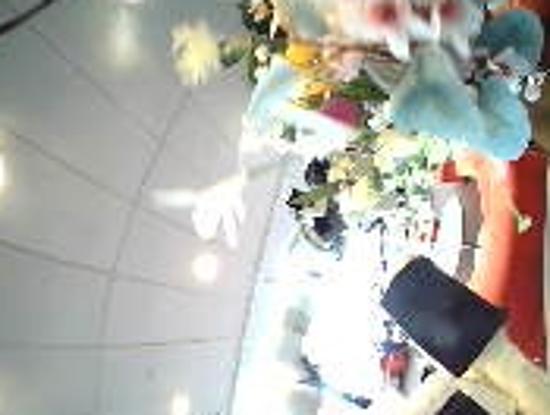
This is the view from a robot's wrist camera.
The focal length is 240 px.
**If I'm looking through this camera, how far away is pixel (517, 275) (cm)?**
Approximately 56.3 centimetres.

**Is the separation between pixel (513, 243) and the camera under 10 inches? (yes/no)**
No.

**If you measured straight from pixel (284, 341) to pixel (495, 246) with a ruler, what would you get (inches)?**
About 36.3 inches.

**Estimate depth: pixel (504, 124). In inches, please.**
Somewhere near 4.5 inches.

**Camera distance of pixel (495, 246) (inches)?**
It's roughly 27.5 inches from the lens.

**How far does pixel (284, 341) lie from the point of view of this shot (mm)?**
I'd say 401 millimetres.

